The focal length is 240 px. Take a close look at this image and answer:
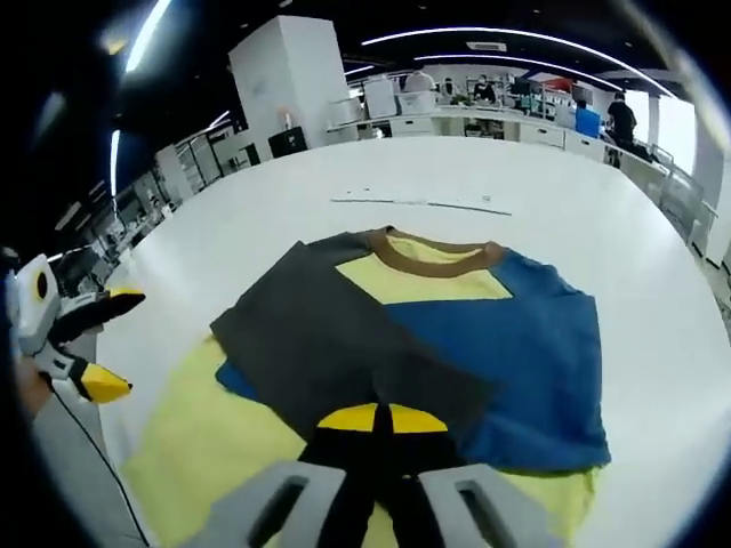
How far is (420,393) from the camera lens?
0.14 m

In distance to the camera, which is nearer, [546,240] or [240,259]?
[546,240]

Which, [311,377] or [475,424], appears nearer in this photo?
[475,424]

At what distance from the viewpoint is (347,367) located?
16.0 centimetres

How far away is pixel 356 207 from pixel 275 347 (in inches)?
10.08

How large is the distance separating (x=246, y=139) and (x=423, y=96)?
233.9cm

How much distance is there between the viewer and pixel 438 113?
168.6 centimetres

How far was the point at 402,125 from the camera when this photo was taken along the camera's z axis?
178.8cm

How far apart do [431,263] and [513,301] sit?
0.09 metres

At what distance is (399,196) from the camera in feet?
1.16

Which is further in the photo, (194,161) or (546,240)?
(194,161)

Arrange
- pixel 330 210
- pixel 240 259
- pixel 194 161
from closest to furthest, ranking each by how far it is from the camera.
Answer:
pixel 240 259
pixel 330 210
pixel 194 161

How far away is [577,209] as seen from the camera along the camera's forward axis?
26.5 cm

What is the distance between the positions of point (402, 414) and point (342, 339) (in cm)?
9.3

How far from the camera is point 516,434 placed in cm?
10.1

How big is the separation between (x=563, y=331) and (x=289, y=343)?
216mm

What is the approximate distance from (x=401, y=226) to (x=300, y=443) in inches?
10.01

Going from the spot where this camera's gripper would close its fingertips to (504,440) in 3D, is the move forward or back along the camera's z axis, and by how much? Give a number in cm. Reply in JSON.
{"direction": "back", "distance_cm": 2.6}

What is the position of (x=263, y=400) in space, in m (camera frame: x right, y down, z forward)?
(-0.085, 0.080, 0.152)

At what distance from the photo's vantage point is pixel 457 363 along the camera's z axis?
5.79 inches

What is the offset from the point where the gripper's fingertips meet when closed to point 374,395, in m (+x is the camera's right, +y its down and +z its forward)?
(-0.014, 0.008, 0.012)

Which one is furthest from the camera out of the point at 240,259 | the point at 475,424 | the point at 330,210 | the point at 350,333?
the point at 330,210

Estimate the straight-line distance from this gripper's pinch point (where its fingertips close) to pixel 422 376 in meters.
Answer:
0.02

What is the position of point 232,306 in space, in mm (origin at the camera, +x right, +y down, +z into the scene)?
(-168, 16, 243)

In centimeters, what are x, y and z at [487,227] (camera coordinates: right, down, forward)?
(13.0, -7.7, 25.9)

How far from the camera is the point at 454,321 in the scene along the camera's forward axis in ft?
0.57

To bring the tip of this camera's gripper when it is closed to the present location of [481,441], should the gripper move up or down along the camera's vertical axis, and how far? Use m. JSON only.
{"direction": "down", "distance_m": 0.027}
